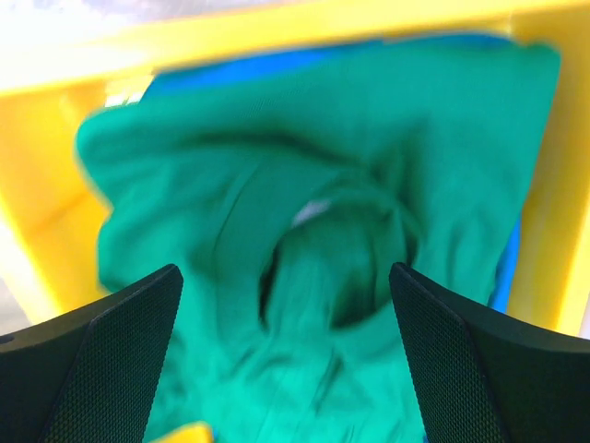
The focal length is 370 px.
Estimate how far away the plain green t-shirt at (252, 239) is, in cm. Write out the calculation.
Actual size ≈ 16.6 cm
Edges: (99, 239), (510, 239)
Size in the image = 510 - 99 = 411 px
Distance = focal length × actual size / size in the image = 370 × 16.6 / 411 = 14.9 cm
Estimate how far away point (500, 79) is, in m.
0.117
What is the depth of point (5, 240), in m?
0.138
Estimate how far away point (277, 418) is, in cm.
18.1
